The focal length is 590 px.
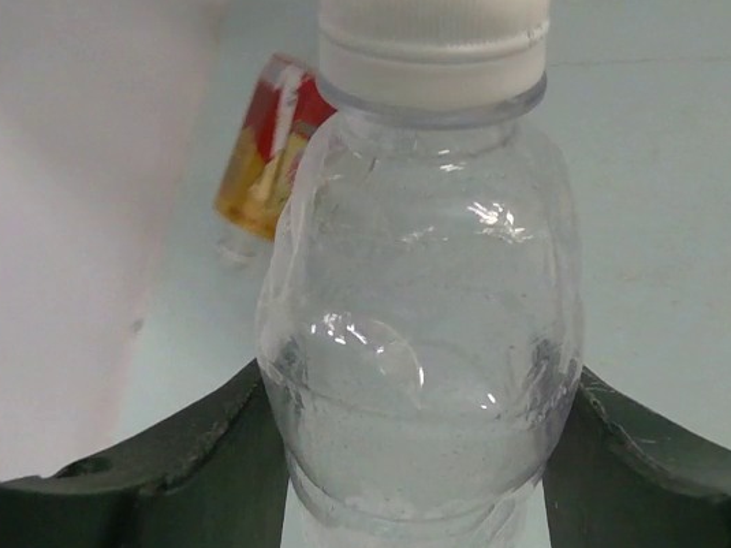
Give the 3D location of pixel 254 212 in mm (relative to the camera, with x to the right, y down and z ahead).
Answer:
(-88, -50, 489)

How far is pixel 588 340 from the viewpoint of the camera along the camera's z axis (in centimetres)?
33.0

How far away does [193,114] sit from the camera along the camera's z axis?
693mm

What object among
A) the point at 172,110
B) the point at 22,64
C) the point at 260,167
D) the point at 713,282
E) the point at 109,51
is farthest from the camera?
the point at 172,110

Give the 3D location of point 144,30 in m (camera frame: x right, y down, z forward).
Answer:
(-0.228, -0.253, 0.641)

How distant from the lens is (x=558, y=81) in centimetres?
36.7

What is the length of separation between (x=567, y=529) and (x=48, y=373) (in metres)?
0.668

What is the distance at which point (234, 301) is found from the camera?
577 millimetres

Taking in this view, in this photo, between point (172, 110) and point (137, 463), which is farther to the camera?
point (172, 110)

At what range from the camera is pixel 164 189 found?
2.276ft

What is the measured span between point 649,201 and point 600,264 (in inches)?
1.76

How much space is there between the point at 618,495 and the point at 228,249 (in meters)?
0.473

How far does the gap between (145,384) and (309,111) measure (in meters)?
0.380

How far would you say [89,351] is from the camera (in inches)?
26.84

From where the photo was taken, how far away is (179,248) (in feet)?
2.178

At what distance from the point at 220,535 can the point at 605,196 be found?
0.304 metres

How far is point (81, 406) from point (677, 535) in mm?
731

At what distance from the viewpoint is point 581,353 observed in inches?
13.06

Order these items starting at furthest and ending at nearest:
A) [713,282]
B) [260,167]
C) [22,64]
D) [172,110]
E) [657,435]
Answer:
[172,110]
[22,64]
[260,167]
[713,282]
[657,435]

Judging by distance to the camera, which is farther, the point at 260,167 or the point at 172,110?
the point at 172,110

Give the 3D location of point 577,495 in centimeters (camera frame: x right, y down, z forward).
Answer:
(3.7, 3.9, 10.0)

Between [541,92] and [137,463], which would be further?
[541,92]

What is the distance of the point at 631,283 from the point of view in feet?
1.039
